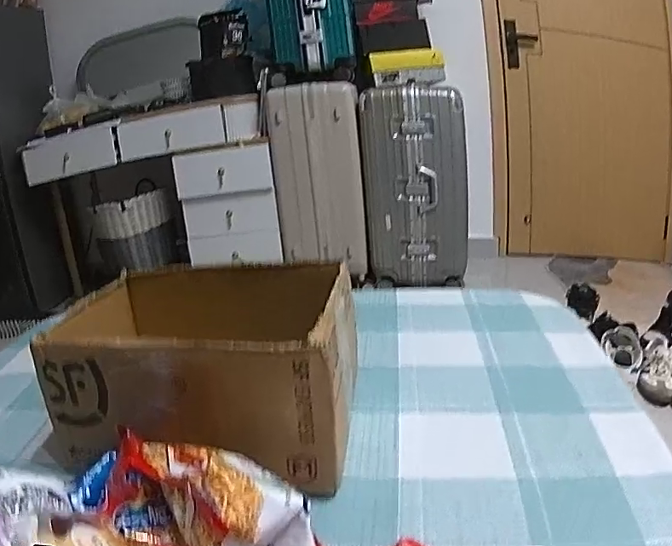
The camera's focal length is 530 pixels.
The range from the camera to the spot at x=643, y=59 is 1.9 metres.
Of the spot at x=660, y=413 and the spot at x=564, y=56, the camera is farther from the spot at x=564, y=56.
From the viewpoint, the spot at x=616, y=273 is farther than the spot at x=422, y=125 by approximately 0.3 metres.
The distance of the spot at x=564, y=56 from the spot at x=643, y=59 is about 0.4 metres.
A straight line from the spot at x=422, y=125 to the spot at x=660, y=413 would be 1.1 metres long.
